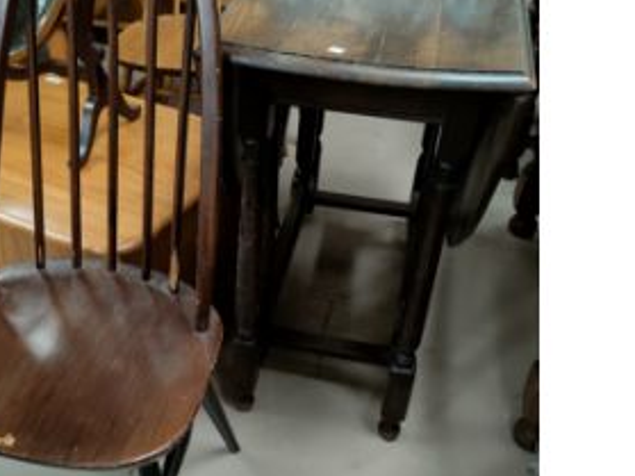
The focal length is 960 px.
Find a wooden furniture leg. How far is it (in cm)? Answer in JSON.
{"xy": [424, 265], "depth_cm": 147.7}
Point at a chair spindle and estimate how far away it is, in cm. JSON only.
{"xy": [114, 64], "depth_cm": 130.6}
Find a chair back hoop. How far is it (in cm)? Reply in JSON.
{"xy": [194, 14], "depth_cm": 118.9}
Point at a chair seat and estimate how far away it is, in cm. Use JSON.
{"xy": [58, 367], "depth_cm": 121.5}
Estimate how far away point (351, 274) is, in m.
2.09
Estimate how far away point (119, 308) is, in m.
1.32
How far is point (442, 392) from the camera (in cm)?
179.0
